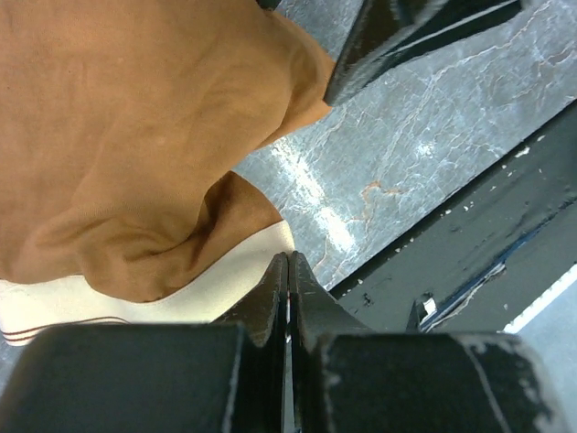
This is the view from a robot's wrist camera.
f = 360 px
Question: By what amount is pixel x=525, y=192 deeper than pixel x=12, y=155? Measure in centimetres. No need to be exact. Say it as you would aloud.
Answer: Thirteen centimetres.

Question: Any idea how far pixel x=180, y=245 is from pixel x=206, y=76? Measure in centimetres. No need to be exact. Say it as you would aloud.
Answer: Six centimetres.

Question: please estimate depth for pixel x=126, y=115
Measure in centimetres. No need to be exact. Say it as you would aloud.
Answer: Twelve centimetres.

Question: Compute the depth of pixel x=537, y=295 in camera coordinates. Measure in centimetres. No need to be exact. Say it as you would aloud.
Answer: Twenty-eight centimetres.

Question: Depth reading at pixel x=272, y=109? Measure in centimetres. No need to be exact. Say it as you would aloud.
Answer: Fifteen centimetres.

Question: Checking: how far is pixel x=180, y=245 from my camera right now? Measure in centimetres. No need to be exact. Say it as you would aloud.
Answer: Fourteen centimetres.

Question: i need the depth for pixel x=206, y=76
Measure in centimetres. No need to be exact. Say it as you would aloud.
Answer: Thirteen centimetres.

